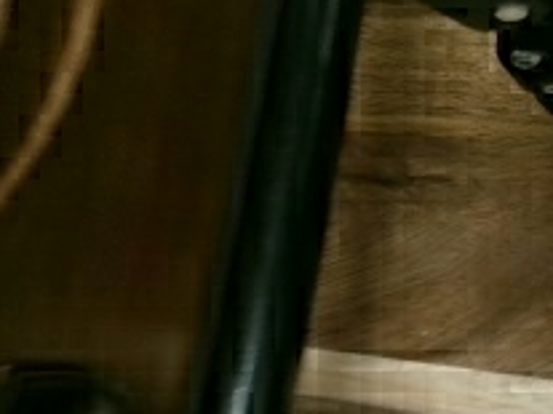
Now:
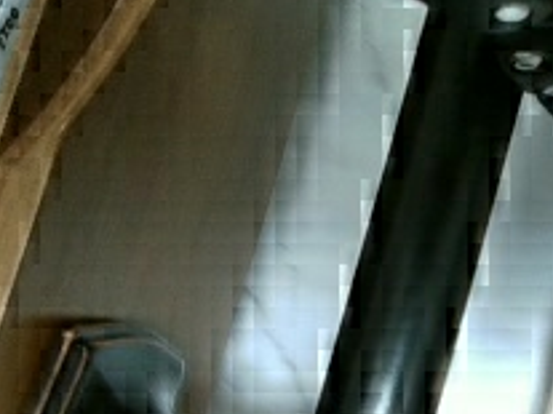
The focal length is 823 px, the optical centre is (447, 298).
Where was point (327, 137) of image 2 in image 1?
hidden
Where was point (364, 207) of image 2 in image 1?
hidden
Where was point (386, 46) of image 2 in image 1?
hidden
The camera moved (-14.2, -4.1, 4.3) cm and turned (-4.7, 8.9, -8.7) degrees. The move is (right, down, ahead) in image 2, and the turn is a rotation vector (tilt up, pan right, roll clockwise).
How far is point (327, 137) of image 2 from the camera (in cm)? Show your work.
Match in image 1: hidden, so can't triangulate
Depth by eye ≈ 22.8 cm
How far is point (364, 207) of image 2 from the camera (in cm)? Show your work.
Match in image 1: hidden, so can't triangulate
Depth by eye ≈ 22.4 cm
